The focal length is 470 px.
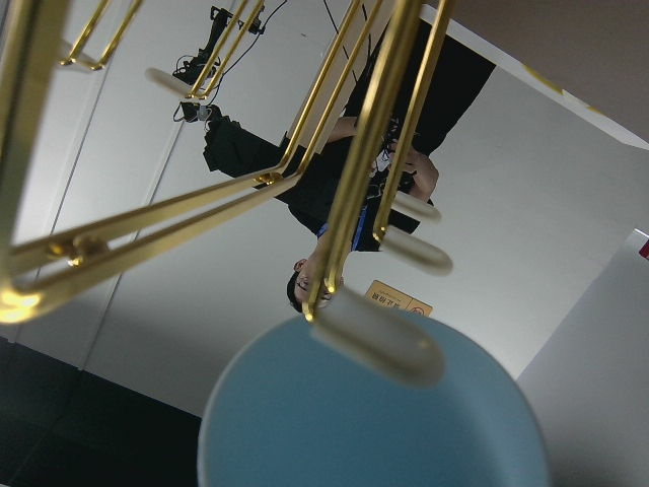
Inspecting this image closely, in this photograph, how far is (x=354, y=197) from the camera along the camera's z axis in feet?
0.53

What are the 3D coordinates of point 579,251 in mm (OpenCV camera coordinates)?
(1379, 31, 2544)

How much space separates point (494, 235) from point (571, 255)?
44.1 centimetres

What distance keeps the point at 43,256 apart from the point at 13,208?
17mm

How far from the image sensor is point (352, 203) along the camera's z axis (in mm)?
162

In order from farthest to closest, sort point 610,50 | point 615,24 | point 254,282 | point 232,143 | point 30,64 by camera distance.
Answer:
point 254,282, point 232,143, point 610,50, point 615,24, point 30,64

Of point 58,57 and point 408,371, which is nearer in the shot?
point 58,57

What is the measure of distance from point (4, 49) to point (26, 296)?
0.04 meters

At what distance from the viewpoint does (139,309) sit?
276.6cm

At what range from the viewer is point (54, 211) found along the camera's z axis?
256.9cm

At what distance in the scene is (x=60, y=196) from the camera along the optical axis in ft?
8.32

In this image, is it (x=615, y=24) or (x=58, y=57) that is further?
(x=615, y=24)

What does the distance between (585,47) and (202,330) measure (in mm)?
2674

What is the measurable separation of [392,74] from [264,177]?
9.8 cm

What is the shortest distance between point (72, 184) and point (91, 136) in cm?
29.0

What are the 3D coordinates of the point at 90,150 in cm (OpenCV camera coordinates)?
(-122.3, -49.6, 246.0)

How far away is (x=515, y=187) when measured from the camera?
2.45 meters

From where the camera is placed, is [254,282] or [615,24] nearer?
[615,24]

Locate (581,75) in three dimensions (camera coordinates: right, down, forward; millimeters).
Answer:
(254, -168, 464)

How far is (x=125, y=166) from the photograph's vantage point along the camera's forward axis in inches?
97.99

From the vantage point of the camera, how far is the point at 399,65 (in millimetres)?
144

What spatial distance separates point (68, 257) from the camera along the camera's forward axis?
0.10 metres

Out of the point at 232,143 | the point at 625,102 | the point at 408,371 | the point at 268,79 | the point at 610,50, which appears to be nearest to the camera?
the point at 408,371
